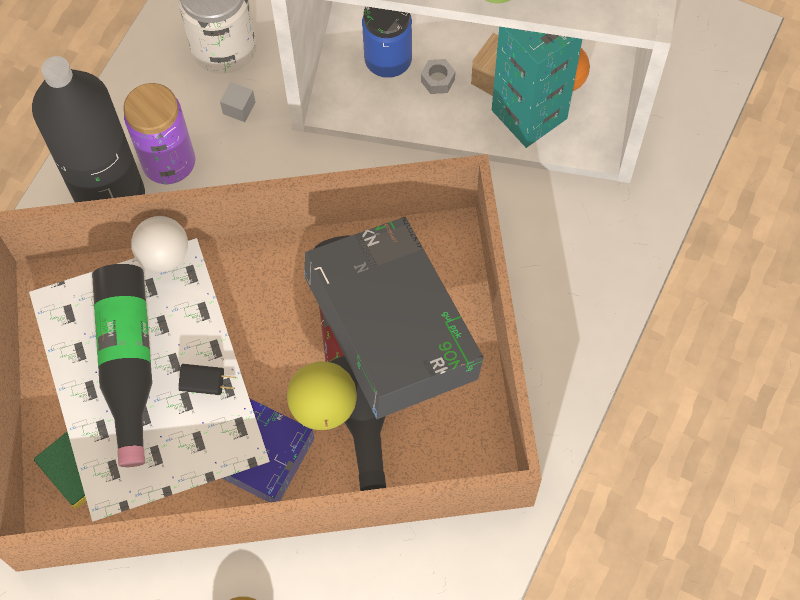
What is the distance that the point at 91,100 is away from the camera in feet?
5.414

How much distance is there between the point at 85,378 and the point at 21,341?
4.71 inches

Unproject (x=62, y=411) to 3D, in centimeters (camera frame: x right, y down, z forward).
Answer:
(-39.2, 13.0, 173.8)

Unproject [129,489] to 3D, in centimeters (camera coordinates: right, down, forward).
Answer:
(-30.8, 21.6, 170.2)

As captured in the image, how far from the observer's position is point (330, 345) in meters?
1.745

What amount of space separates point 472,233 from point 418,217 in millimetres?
71

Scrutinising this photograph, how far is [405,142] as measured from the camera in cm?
190.2

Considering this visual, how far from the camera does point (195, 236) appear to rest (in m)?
1.856

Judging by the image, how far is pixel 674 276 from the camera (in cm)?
253.0

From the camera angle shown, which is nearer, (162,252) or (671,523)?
(162,252)

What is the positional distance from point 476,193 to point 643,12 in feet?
1.125

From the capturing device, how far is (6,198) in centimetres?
259.9

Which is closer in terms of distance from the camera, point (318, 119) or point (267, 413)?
point (267, 413)

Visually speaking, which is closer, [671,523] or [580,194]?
[580,194]

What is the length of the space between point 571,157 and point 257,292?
430 millimetres

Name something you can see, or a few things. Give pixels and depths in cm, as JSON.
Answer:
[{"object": "charger", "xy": [202, 379], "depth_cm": 172.4}, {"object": "nut", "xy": [439, 68], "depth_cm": 192.6}]

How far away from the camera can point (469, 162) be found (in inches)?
69.71

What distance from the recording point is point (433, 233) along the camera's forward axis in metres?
1.865
